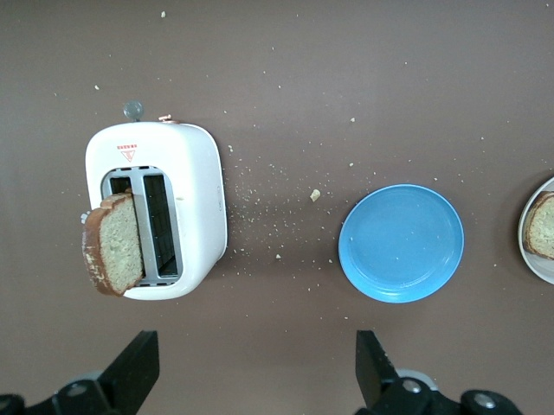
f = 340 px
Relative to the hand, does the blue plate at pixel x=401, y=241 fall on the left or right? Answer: Right.
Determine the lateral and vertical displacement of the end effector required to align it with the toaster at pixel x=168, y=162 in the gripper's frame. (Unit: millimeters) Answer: 119 millimeters left, then 99 millimeters up.
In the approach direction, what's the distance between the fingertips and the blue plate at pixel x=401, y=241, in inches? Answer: 15.3 inches.
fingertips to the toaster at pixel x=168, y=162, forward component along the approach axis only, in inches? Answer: 9.2 inches.
